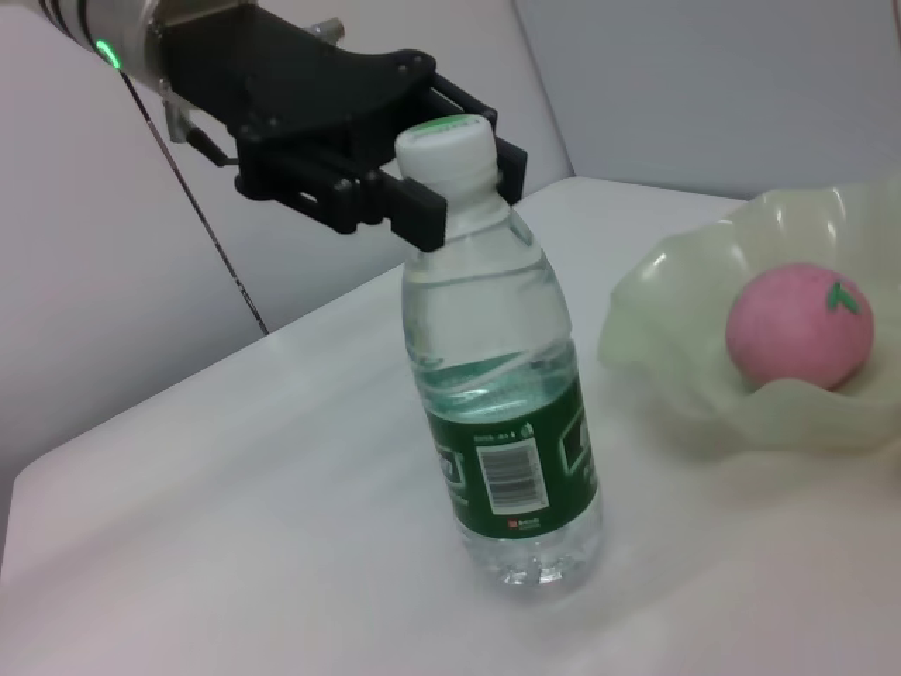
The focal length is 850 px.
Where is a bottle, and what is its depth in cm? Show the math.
Position in the image: (500, 380)
Endpoints: (415, 379), (572, 339)
Apparent size = √((572 − 415)² + (379 − 339)²) = 162 px
True size ≈ 6.0 cm
Distance = focal length × true size / apparent size = 850 × 6.0 / 162 = 31.5 cm
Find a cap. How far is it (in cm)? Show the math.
Position in the image: (442, 141)
Endpoints: (399, 164), (494, 144)
Apparent size = √((494 − 399)² + (164 − 144)²) = 97 px
True size ≈ 3.3 cm
Distance = focal length × true size / apparent size = 850 × 3.3 / 97 = 28.9 cm
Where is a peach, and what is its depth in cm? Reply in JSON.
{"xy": [797, 323], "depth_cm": 39.1}
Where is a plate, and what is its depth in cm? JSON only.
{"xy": [677, 352], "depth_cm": 46.0}
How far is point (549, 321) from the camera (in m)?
0.306
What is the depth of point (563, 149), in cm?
87.4
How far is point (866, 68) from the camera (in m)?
0.509
